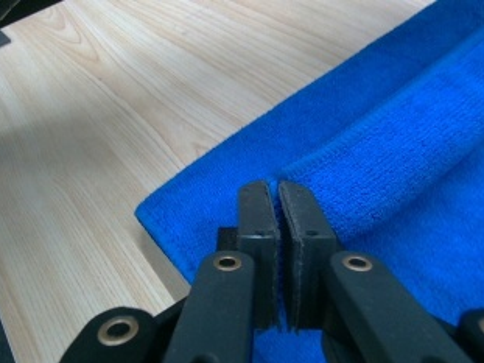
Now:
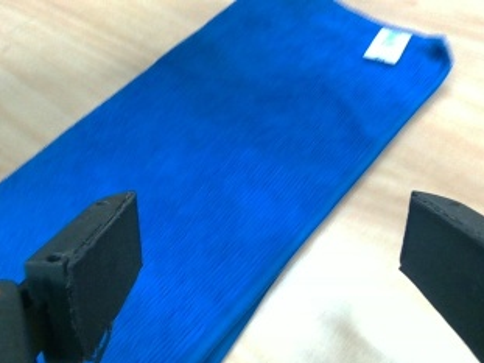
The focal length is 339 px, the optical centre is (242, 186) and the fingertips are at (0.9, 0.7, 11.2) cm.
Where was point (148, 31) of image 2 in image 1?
[335, 28]
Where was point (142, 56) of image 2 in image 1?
[332, 50]
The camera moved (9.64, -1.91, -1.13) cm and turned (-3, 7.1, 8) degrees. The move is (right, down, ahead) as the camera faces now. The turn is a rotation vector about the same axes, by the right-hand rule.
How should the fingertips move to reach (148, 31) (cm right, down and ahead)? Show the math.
In image 1: (335, 28)
Lens distortion: small
Without the rotation = (335, 28) rotated by (3, -7.1, -8) degrees = (269, 1)
Parallax in x = 269 - 148 = 121 px
Pixels from centre = 269 - 242 = 27 px
Depth = (focal length * move right - pixels from centre * move ahead) / parallax = (339 * 9.64 - 27 * (-1.13)) / 121 = (3267.96 - (-30.51)) / 121 = 3298.47 / 121 = 27.3 cm
Right of the camera = (x - centre x) * depth / focal length = (148 - 242) * 27.3 / 339 = -7.6 cm
Down from the camera = (y - centre y) * depth / focal length = (31 - 186) * 27.3 / 339 = -12.5 cm
Offset = (right, down, depth) - fingertips = (-7.6, -12.5, 27.3) - (0.9, 0.7, 11.2) = (-8.5, -13.2, 16.1) cm
Would the fingertips close on that exact spot? no
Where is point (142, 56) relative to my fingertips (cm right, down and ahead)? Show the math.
In image 1: (332, 50)
Lens distortion: small
Without the rotation = (332, 50) rotated by (3, -7.1, -8) degrees = (269, 24)
Parallax in x = 269 - 142 = 127 px
Pixels from centre = 269 - 242 = 27 px
Depth = (focal length * move right - pixels from centre * move ahead) / parallax = (339 * 9.64 - 27 * (-1.13)) / 127 = (3267.96 - (-30.51)) / 127 = 3298.47 / 127 = 26.0 cm
Right of the camera = (x - centre x) * depth / focal length = (142 - 242) * 26.0 / 339 = -7.7 cm
Down from the camera = (y - centre y) * depth / focal length = (56 - 186) * 26.0 / 339 = -10.0 cm
Offset = (right, down, depth) - fingertips = (-7.7, -10.0, 26.0) - (0.9, 0.7, 11.2) = (-8.6, -10.7, 14.8) cm
Would the fingertips close on that exact spot? no
